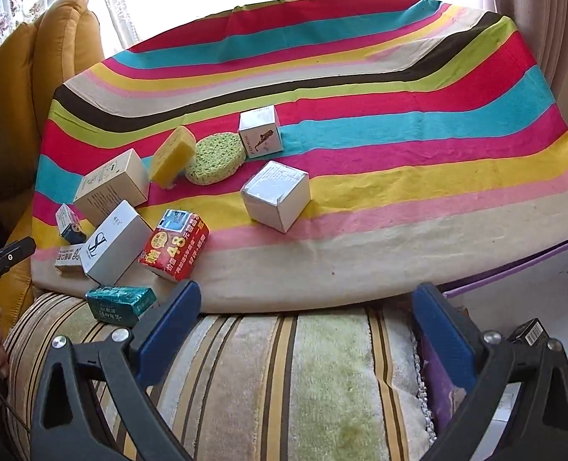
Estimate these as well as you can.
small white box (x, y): (259, 132)
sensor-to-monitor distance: no monitor in this image
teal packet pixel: (119, 303)
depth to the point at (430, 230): 7 inches
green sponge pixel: (215, 159)
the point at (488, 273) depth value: 6 inches
